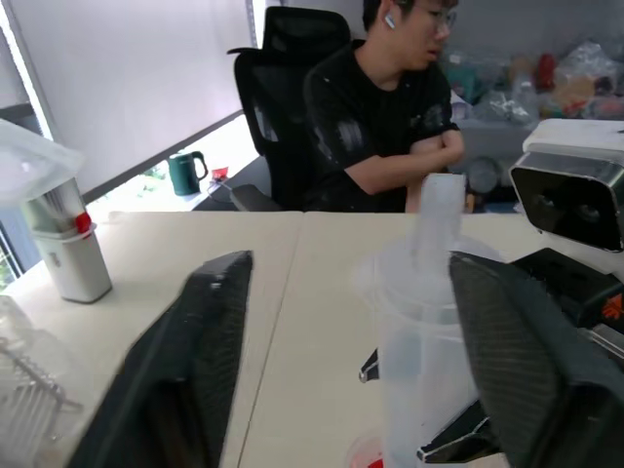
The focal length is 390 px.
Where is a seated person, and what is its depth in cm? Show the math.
Location: (390, 107)
Endpoints: (305, 106), (450, 106)
Apparent span = 450 - 305 = 145 px
True span: about 36.6 cm
Depth = focal length * true span / apparent span = 390 * 36.6 / 145 = 98.4 cm
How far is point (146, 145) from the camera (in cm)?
115.7
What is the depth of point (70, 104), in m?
0.90
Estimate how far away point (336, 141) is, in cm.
92.8
